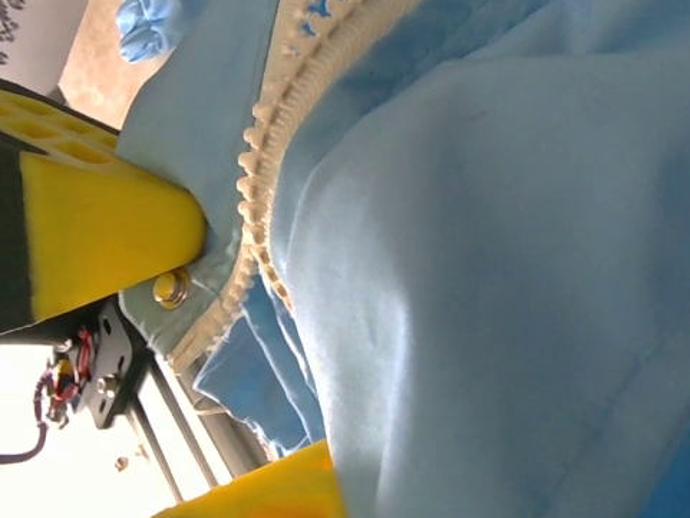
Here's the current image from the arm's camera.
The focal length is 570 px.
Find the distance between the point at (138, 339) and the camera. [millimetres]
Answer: 358 millimetres
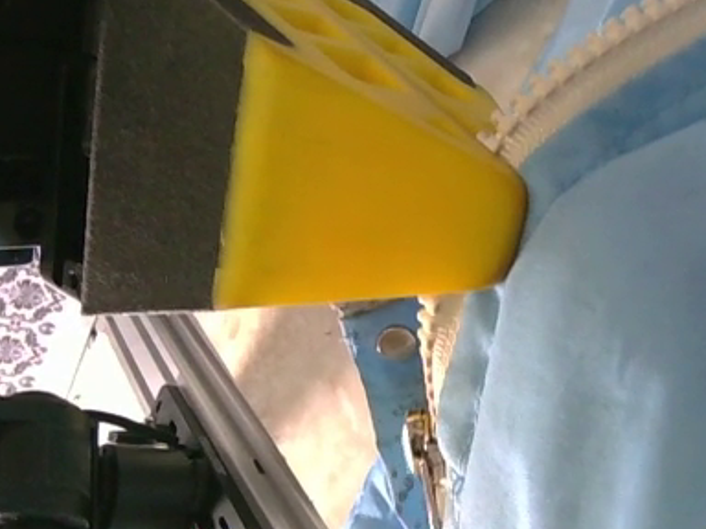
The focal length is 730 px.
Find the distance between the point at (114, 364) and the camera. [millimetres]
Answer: 685 millimetres
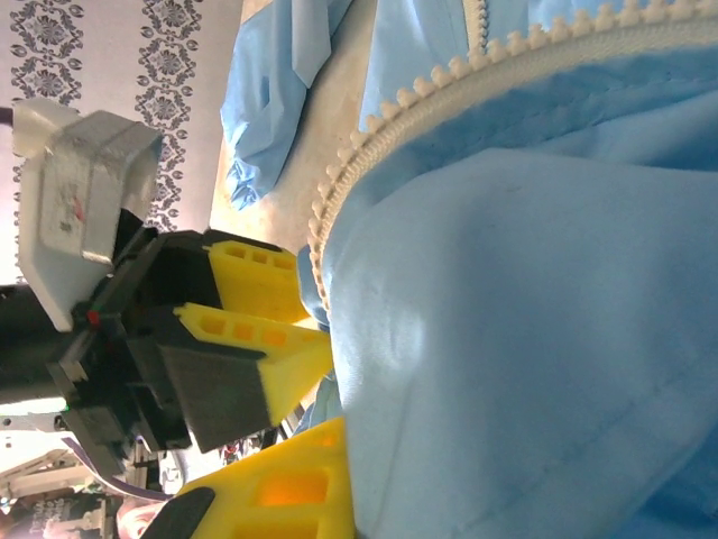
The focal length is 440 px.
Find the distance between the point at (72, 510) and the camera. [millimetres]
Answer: 2977 millimetres
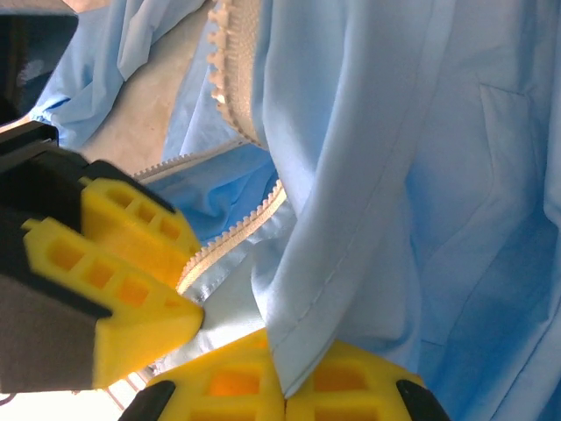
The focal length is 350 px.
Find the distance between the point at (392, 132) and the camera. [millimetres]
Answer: 72 millimetres
